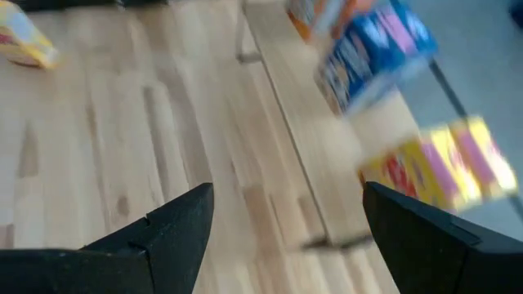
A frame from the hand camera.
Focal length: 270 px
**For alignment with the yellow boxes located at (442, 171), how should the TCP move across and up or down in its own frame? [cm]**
right 14.7 centimeters and down 4.7 centimeters

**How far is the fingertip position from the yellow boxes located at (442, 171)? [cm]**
19.4 centimeters

